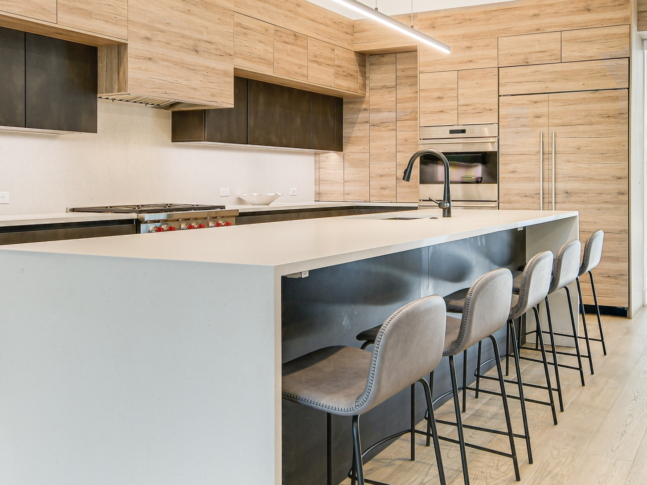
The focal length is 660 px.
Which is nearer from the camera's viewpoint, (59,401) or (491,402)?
(59,401)

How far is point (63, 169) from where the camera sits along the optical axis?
4229 millimetres

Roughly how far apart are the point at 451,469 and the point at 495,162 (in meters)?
3.57

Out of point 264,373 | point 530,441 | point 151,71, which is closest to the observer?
point 264,373

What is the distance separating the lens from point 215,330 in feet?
5.21

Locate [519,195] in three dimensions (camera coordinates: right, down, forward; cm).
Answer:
(169, -40, 547)

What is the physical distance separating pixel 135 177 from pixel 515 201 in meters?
3.07

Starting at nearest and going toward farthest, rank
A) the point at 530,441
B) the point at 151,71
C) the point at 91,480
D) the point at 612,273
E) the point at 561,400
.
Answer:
the point at 91,480 < the point at 530,441 < the point at 561,400 < the point at 151,71 < the point at 612,273

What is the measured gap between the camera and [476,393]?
3355 mm

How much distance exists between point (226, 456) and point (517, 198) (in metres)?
4.42

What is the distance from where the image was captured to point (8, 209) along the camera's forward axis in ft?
13.0

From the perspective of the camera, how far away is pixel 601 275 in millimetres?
5106

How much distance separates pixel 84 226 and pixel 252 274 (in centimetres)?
247

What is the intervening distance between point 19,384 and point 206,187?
3450 mm

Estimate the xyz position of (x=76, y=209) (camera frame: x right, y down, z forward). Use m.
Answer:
(-1.52, -0.22, 4.27)

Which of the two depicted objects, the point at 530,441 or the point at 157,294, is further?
the point at 530,441

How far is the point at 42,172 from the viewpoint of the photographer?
4.11 metres

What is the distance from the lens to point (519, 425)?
2919mm

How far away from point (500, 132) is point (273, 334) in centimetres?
448

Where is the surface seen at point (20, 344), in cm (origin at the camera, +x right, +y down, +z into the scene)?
(-84, 27, 198)

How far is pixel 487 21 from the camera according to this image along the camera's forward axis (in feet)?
17.9

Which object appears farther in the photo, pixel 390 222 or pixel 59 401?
pixel 390 222

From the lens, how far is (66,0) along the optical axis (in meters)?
3.67
